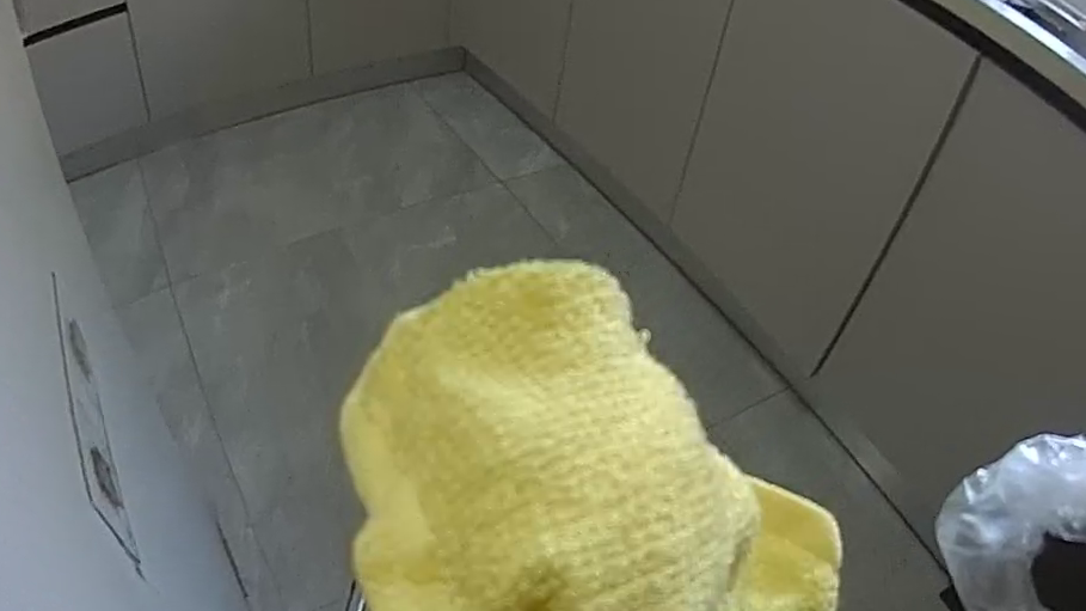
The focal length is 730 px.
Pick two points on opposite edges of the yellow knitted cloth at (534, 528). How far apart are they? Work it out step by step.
Real size ~ 5.6 cm
Endpoints: (360, 585), (731, 465)
Size in pixels = sqrt((731 - 360)**2 + (585 - 465)**2) = 390 px
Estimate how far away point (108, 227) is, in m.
1.447
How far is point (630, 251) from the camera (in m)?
1.551
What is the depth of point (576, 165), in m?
1.689
